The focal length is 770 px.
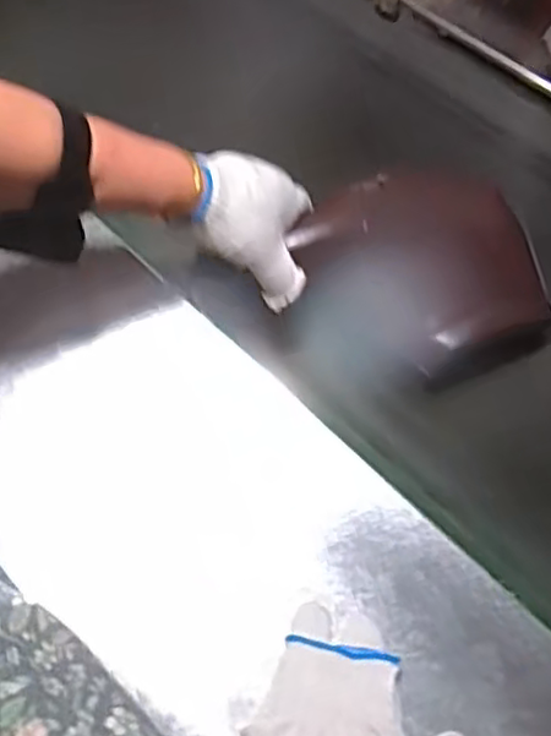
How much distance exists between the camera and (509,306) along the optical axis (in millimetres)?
644

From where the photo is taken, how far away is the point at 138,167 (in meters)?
0.491

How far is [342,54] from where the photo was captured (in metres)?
0.909

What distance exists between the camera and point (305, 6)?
0.910 meters

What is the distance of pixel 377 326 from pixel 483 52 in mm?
424

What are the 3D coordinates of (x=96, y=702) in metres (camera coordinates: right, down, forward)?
(-0.098, 0.174, 0.463)

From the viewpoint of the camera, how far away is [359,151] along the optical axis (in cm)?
93.8

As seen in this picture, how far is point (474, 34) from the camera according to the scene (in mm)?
863

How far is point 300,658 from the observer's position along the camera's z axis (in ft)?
1.744

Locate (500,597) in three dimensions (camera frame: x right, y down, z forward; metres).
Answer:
(0.150, 0.144, 0.558)

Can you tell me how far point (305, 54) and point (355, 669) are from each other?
713 millimetres

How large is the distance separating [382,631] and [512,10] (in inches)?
28.77

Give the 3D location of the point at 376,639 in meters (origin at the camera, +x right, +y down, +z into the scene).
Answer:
(0.066, 0.169, 0.551)

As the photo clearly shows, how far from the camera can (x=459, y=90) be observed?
85.6 cm

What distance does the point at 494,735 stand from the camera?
0.537m
